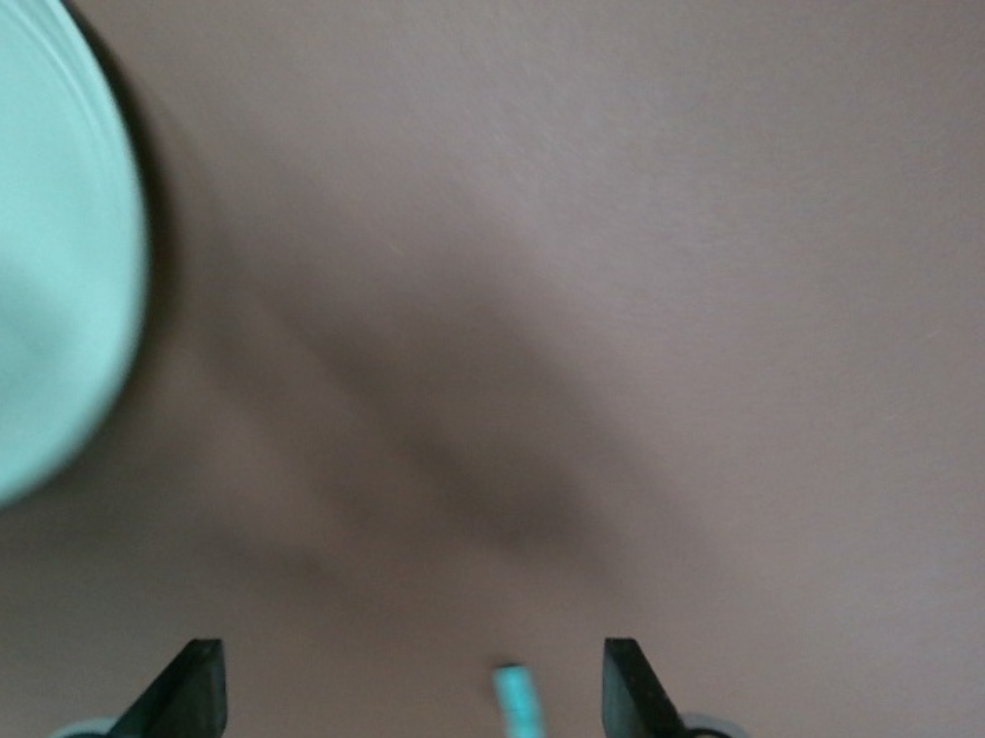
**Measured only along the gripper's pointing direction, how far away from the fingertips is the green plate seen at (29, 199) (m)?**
0.052

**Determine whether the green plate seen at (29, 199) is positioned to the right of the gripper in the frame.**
No

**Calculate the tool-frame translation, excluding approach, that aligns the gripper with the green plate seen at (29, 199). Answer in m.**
0.126 to the left, 0.125 up

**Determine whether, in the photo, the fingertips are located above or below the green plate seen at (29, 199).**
Below

